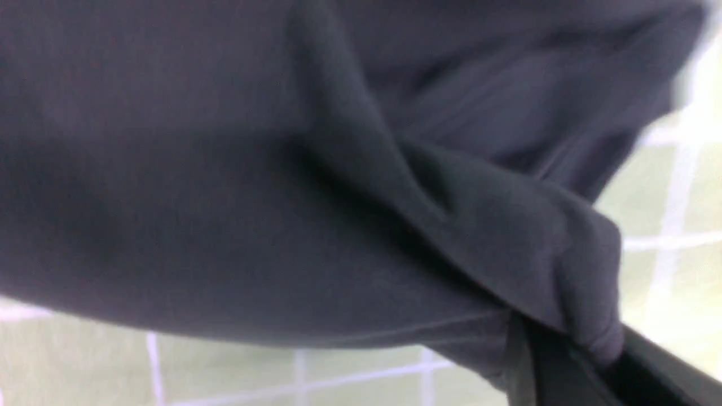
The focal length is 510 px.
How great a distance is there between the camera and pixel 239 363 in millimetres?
180

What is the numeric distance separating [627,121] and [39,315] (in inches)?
7.92

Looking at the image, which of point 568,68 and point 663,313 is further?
point 663,313

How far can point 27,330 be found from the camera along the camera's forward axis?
16.0 cm

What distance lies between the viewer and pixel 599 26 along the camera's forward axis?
166 mm

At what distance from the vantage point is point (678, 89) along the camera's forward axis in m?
0.176

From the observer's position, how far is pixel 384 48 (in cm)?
15.8

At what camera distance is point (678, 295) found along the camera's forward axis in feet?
0.668

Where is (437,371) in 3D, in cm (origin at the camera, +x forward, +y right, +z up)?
(19.6, 2.5, -6.1)

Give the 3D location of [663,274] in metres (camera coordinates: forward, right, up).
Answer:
(0.200, 0.113, -0.024)

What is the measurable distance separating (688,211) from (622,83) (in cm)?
6.0

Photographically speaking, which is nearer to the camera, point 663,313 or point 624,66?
point 624,66

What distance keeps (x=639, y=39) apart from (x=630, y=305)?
100 mm

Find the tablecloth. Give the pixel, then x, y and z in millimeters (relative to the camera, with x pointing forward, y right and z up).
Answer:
(666, 197), at (188, 108, 6)

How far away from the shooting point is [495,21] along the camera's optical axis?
0.527 ft

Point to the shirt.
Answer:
(338, 186)

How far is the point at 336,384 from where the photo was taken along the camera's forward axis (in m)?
0.188

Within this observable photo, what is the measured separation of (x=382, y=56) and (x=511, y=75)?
4.3 centimetres
